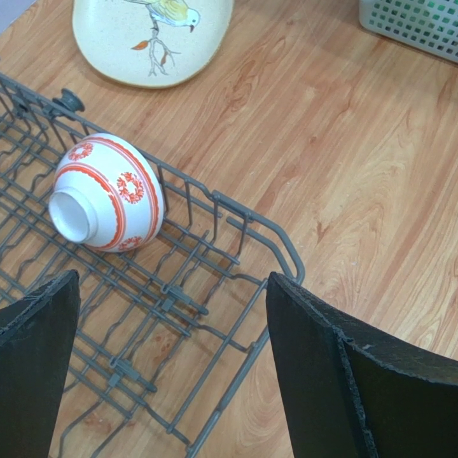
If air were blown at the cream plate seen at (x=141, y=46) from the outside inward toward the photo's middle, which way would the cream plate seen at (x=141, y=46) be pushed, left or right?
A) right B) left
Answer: A) right
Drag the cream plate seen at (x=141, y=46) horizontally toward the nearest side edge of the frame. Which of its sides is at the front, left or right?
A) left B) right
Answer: A) left
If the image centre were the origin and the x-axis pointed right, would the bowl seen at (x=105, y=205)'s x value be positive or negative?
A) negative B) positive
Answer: A) negative
